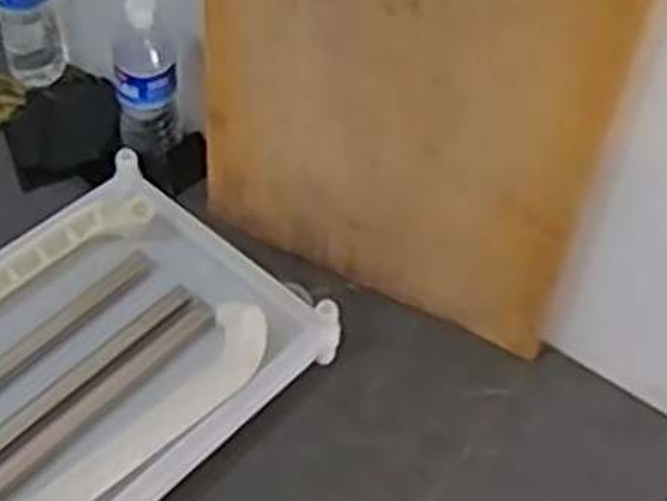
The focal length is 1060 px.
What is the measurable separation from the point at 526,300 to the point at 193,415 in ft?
1.068

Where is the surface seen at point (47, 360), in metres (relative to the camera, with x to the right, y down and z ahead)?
(-0.246, 0.093, 0.928)

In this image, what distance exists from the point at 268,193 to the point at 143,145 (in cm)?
14.7

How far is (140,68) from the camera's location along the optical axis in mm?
1015

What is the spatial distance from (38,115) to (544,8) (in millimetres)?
638

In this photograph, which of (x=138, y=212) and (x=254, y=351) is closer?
(x=254, y=351)

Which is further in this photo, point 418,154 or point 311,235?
point 311,235

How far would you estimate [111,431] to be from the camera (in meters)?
0.881

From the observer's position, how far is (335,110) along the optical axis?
90.0 cm

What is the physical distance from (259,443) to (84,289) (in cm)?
20.9

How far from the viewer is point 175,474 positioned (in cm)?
87.3

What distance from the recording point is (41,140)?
1.149 m

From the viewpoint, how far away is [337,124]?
908 mm

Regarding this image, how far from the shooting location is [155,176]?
1.072 meters

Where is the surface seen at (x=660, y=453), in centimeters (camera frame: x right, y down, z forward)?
(29.0, 17.8, 95.2)

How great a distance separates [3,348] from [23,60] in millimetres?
390

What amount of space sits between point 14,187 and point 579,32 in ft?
2.143

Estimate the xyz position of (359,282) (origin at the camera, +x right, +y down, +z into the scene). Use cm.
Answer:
(2.5, 2.9, 102.7)

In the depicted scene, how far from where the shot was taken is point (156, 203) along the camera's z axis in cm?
103.4

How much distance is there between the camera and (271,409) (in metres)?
0.963

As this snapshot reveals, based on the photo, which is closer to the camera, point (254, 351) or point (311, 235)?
point (254, 351)
